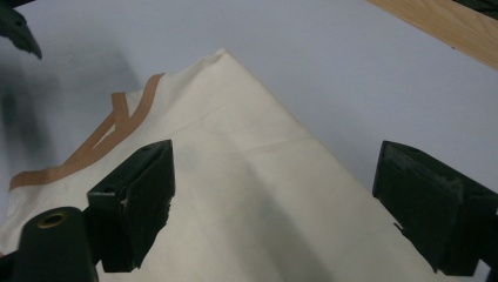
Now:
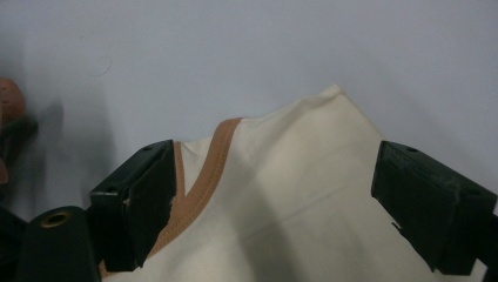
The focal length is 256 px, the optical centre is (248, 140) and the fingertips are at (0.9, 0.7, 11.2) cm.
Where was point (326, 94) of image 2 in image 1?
[217, 54]
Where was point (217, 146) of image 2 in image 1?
[148, 93]
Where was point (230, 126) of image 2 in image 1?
[156, 79]
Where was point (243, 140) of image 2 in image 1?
[164, 90]
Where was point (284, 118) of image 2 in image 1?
[191, 72]
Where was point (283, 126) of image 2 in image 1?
[190, 77]
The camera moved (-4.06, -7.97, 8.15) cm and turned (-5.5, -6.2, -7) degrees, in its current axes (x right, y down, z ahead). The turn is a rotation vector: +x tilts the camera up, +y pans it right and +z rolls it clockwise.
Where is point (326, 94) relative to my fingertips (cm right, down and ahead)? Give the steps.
In image 1: (217, 54)
Lens distortion: small
Corrected for the turn = (217, 54) rotated by (5.5, 6.2, 7) degrees = (257, 25)
Parallax in x = 257 - 326 = -69 px
Pixels from centre = 257 - 248 = 9 px
Depth = (focal length * move right - pixels from centre * move ahead) / parallax = (256 * (-4.06) - 9 * 8.15) / (-69) = (-1039.36 - 73.35) / (-69) = -1112.71 / (-69) = 16.1 cm
Right of the camera = (x - centre x) * depth / focal length = (326 - 248) * 16.1 / 256 = 4.9 cm
Down from the camera = (y - centre y) * depth / focal length = (94 - 140) * 16.1 / 256 = -2.9 cm
From the fingertips = (right, down, depth) - fingertips = (4.9, -2.9, 16.1) - (0.9, 0.7, 11.2) = (4.0, -3.6, 4.9) cm
Is that point where the fingertips would close? no
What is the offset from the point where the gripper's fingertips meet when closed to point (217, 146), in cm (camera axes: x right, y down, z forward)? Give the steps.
In image 1: (148, 93)
Lens distortion: small
Corrected for the turn = (148, 93) rotated by (5.5, 6.2, 7) degrees = (184, 59)
Parallax in y = 59 - 146 = -87 px
Pixels from centre = 59 - 140 = -81 px
Depth = (focal length * move down - pixels from centre * move ahead) / parallax = (256 * (-7.97) - (-81) * 8.15) / (-87) = (-2040.32 - (-660.15)) / (-87) = -1380.17 / (-87) = 15.9 cm
Right of the camera = (x - centre x) * depth / focal length = (217 - 248) * 15.9 / 256 = -1.9 cm
Down from the camera = (y - centre y) * depth / focal length = (146 - 140) * 15.9 / 256 = 0.4 cm
From the fingertips = (right, down, depth) - fingertips = (-1.9, 0.4, 15.9) - (0.9, 0.7, 11.2) = (-2.8, -0.3, 4.7) cm
Is that point where the fingertips would close? no
